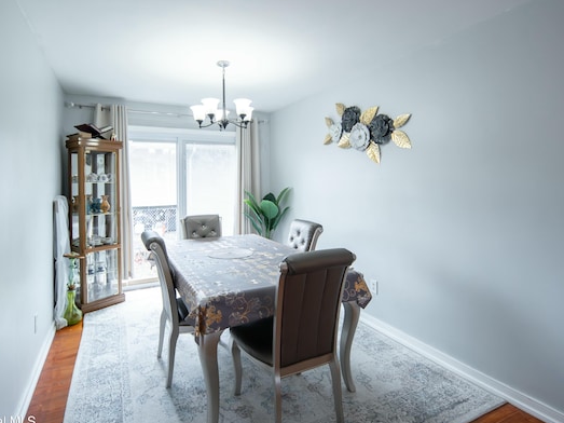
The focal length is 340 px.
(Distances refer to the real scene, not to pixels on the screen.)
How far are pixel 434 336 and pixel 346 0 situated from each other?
241cm

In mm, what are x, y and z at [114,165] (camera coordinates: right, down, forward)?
(-1824, -500, 3689)

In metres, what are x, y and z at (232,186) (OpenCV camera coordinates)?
(-0.72, -0.37, 4.94)

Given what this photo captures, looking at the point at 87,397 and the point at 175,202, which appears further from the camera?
the point at 175,202

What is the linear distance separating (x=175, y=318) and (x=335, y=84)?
2.78m

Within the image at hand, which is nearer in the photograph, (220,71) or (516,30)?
(516,30)

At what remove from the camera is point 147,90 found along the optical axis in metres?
3.72

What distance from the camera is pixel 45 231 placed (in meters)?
2.80

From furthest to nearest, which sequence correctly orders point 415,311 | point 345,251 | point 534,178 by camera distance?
point 415,311 > point 534,178 > point 345,251

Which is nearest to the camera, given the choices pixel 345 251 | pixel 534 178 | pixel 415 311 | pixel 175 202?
pixel 345 251

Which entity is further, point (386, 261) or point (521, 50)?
point (386, 261)

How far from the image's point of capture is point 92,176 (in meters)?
3.54

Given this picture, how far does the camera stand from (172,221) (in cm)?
467

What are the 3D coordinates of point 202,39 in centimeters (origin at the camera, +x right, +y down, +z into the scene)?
(-58, -124, 246)

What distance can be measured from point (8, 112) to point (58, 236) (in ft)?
5.34

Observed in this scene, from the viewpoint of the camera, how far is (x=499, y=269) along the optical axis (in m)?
2.24

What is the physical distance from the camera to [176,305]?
7.03ft

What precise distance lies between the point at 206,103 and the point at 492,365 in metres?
2.75

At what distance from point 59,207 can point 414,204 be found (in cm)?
312

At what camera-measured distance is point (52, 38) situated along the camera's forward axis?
2.42 m

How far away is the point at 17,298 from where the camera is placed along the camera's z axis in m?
1.93

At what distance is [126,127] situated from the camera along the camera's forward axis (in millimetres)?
4019

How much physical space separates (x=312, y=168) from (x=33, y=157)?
273 cm
